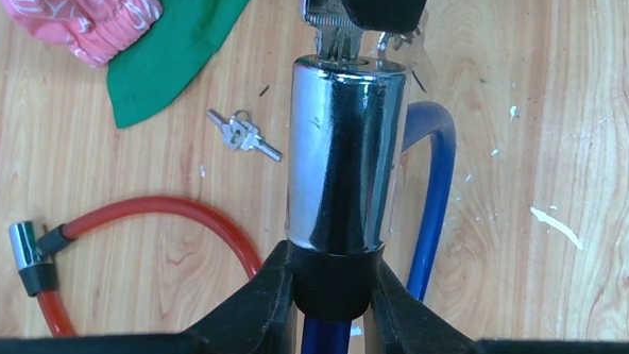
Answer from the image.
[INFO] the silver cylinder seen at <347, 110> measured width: 0.023 metres
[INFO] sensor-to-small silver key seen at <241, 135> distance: 0.326 metres
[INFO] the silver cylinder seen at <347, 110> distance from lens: 0.087 metres
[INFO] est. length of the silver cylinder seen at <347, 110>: 0.040 metres
